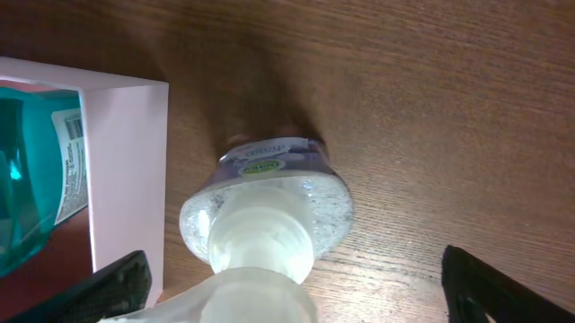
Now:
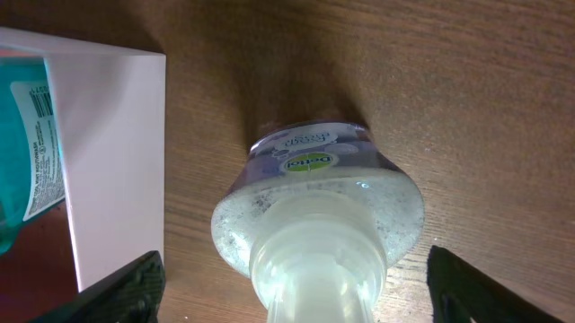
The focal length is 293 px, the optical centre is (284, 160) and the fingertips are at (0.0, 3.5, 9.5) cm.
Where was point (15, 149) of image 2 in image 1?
[49, 166]
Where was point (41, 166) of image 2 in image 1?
[70, 180]
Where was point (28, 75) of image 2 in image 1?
[60, 106]
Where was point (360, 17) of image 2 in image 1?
[335, 51]
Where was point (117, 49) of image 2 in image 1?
[130, 79]
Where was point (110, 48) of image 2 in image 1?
[124, 78]
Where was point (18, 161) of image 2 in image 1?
[52, 177]
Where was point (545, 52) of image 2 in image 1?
[489, 80]
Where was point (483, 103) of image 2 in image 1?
[443, 122]
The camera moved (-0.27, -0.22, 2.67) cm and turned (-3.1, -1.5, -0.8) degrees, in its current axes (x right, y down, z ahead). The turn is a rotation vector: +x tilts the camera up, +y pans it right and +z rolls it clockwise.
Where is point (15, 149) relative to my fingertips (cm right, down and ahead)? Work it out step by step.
Match in image 1: (49, 166)
Lens distortion: small
With the camera's turn undone = (49, 166) rotated by (3.1, 1.5, 0.8) degrees = (61, 147)
Parallax in x = 61 - 15 = 46 px
Pixels from centre = 61 - 284 = -223 px
Depth = (focal length · move right - pixels from centre · move ahead) / parallax = (293 · (-0.27) - (-223) · 2.67) / 46 = (-79.11 - (-595.41)) / 46 = 516.3 / 46 = 11.2 cm
Right of the camera = (x - centre x) · depth / focal length = (15 - 284) · 11.2 / 293 = -10.3 cm
Down from the camera = (y - centre y) · depth / focal length = (149 - 160) · 11.2 / 293 = -0.4 cm
Offset = (right, down, depth) - fingertips = (-10.3, -0.4, 11.2) - (0.0, 3.5, 9.5) = (-10.3, -3.9, 1.7) cm
Between the fingers? no
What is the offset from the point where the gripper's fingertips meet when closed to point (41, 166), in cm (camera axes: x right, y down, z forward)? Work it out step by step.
Match in image 1: (70, 180)
Lens distortion: small
With the camera's turn undone = (70, 180) rotated by (3.1, 1.5, 0.8) degrees = (82, 161)
Parallax in x = 82 - 41 = 41 px
Pixels from centre = 82 - 284 = -202 px
Depth = (focal length · move right - pixels from centre · move ahead) / parallax = (293 · (-0.27) - (-202) · 2.67) / 41 = (-79.11 - (-539.34)) / 41 = 460.23 / 41 = 11.2 cm
Right of the camera = (x - centre x) · depth / focal length = (41 - 284) · 11.2 / 293 = -9.3 cm
Down from the camera = (y - centre y) · depth / focal length = (166 - 160) · 11.2 / 293 = 0.2 cm
Offset = (right, down, depth) - fingertips = (-9.3, 0.2, 11.2) - (0.0, 3.5, 9.5) = (-9.3, -3.3, 1.7) cm
Between the fingers? no
